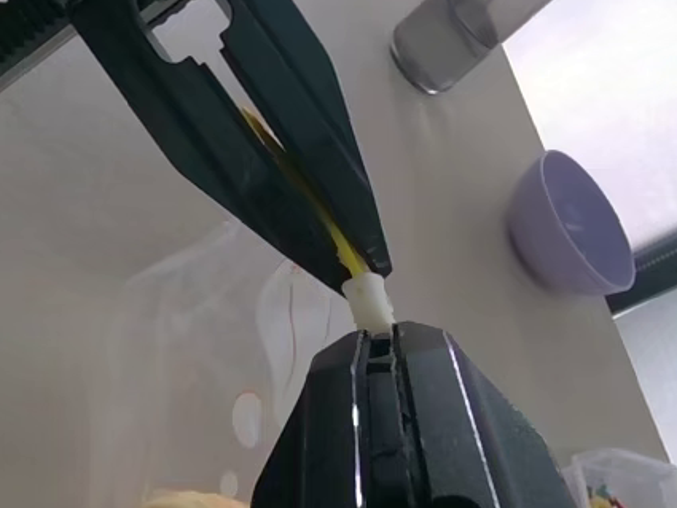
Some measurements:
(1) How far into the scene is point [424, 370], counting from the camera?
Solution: 3.0 inches
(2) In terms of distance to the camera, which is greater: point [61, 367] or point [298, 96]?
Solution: point [61, 367]
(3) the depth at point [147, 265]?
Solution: 10.3 inches
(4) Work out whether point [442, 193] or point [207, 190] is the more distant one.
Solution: point [442, 193]
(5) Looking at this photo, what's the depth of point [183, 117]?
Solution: 4.9 inches
